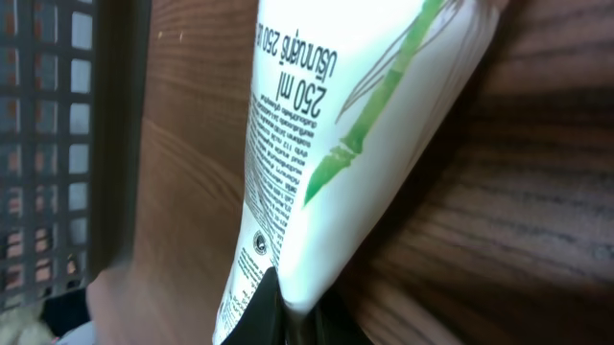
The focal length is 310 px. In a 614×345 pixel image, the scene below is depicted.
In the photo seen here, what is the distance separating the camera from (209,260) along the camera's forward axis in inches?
7.82

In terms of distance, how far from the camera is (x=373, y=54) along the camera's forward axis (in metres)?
0.06

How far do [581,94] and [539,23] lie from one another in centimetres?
1.9

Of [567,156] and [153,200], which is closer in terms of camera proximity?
[567,156]

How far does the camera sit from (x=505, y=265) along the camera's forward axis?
3.09 inches

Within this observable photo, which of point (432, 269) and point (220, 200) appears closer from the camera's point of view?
point (432, 269)

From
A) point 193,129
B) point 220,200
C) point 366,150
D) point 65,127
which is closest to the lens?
point 366,150

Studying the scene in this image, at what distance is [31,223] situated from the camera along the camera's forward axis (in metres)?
0.28

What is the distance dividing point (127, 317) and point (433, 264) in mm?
382

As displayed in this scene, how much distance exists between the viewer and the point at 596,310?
6.6cm

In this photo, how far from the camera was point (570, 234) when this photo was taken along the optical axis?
69 mm

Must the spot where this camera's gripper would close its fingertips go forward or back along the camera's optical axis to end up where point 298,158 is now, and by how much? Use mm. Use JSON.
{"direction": "back", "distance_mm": 25}

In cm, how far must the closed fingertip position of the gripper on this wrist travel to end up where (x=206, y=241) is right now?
12.3

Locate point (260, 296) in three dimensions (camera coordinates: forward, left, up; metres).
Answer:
(0.073, 0.010, -0.030)

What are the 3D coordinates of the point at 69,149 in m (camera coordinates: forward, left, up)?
(0.283, 0.215, 0.020)

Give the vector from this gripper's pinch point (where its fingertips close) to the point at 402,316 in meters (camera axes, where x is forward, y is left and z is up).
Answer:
(0.005, -0.032, -0.012)

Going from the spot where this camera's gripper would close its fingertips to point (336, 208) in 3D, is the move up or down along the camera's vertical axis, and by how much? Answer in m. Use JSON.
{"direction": "up", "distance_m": 0.027}

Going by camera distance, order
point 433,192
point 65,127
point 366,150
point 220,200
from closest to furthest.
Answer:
1. point 366,150
2. point 433,192
3. point 220,200
4. point 65,127

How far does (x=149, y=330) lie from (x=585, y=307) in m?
0.33

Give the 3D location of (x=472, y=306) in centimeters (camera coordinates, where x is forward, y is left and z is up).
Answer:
(8.4, -4.6, -3.7)

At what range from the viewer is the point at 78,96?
0.28 metres

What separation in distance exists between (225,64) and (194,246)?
0.12 m

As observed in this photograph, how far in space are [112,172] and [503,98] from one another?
343 mm

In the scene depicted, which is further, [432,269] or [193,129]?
[193,129]

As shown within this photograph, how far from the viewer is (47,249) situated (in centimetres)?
29.4

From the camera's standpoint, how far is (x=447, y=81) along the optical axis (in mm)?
61

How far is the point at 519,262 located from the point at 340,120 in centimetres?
5.8
